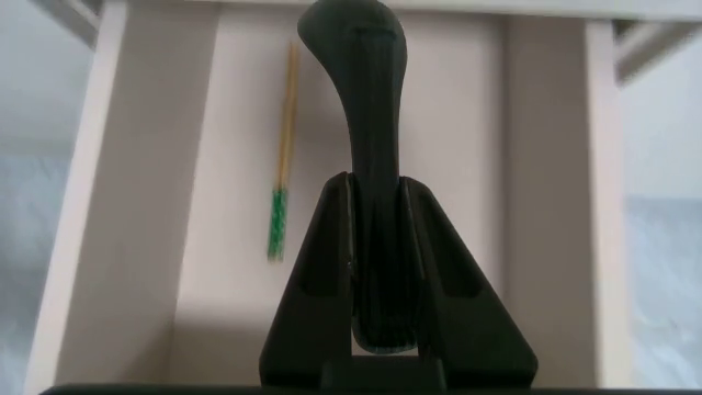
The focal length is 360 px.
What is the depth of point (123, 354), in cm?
27.5
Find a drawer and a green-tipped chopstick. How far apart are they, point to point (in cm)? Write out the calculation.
Drawer: pixel (165, 291), depth ≈ 32.9 cm
Green-tipped chopstick: pixel (279, 210), depth ≈ 37.0 cm
Difference in the image plane ≈ 12.2 cm
Depth difference = 37.0 − 32.9 = 4.1 cm
Straight-line distance = √(difference in the image plane² + depth difference²) = √(12.2² + 4.1²) = 12.9 cm
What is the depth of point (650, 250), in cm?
68.3
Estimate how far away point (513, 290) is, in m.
0.330
